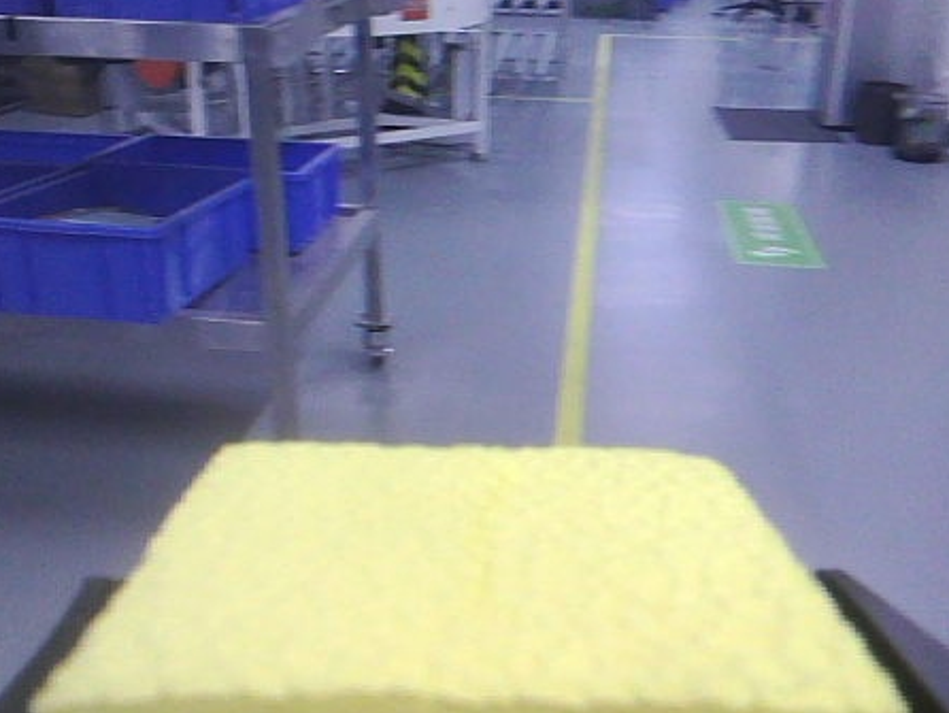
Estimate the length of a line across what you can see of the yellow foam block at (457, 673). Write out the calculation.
Actual span: about 5.9 cm
Endpoints: (54, 673), (886, 673)
Apparent span = 886 - 54 = 832 px
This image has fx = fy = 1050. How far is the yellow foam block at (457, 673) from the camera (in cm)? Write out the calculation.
Depth = focal length * actual span / apparent span = 1050 * 5.9 / 832 = 7.4 cm
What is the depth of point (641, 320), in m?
2.753
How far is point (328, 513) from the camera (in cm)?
9.3
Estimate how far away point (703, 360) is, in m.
2.521
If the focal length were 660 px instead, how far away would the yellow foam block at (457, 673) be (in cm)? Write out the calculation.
Depth = focal length * actual span / apparent span = 660 * 5.9 / 832 = 4.7 cm
